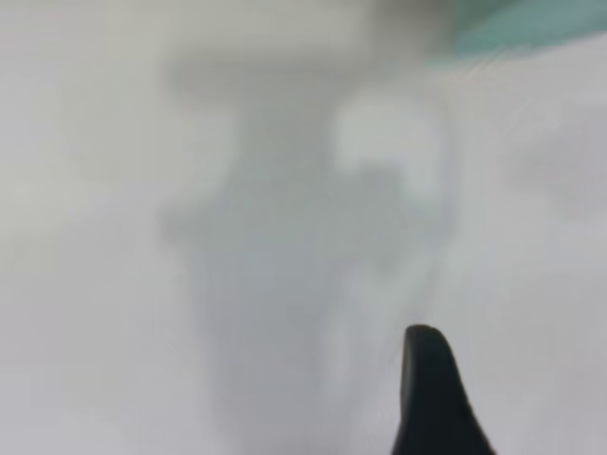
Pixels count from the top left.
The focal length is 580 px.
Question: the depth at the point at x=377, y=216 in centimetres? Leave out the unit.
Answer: 31.5

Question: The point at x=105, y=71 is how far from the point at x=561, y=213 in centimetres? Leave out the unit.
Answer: 25.1

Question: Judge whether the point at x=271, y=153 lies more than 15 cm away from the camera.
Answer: Yes.

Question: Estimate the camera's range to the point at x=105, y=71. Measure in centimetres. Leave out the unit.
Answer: 29.7

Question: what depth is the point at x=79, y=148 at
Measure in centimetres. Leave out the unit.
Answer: 30.4

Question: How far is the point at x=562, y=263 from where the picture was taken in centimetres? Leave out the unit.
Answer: 32.3

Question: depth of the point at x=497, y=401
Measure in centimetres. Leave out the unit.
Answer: 34.0

